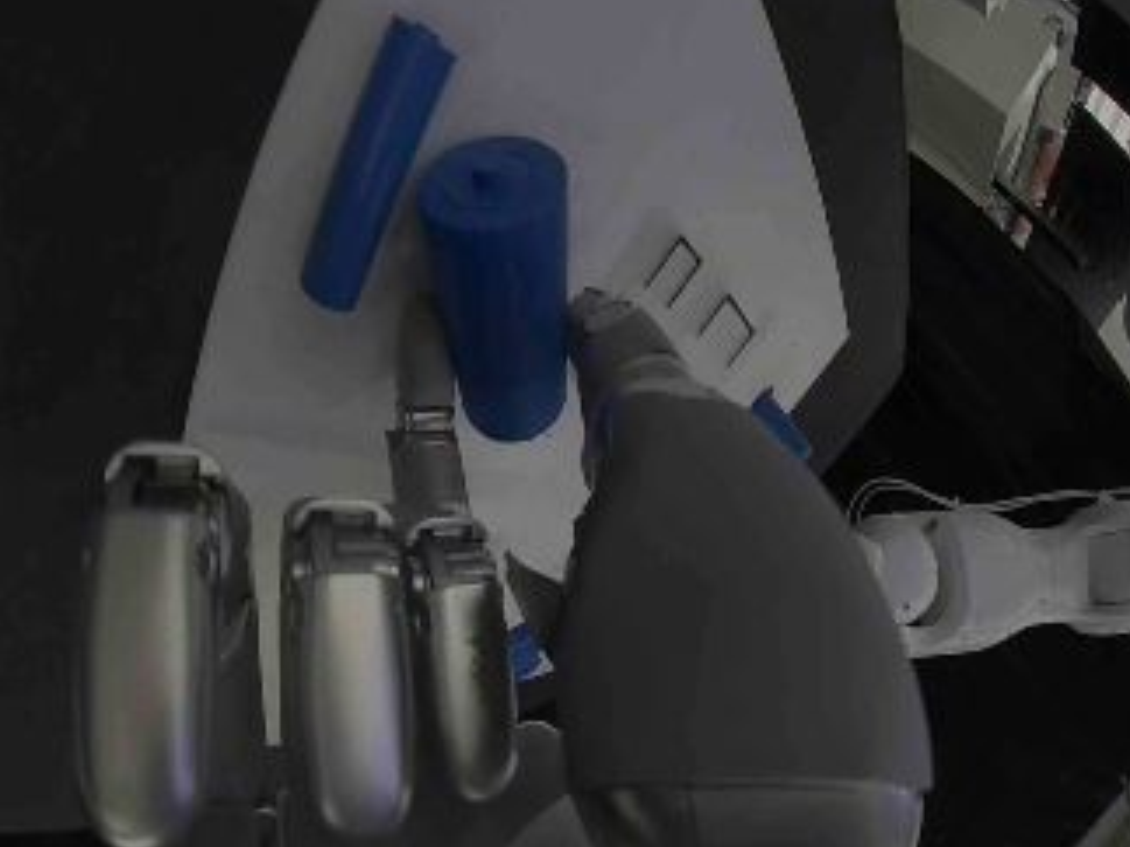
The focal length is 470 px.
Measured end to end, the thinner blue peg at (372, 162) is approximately 5cm.
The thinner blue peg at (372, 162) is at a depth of 8cm.
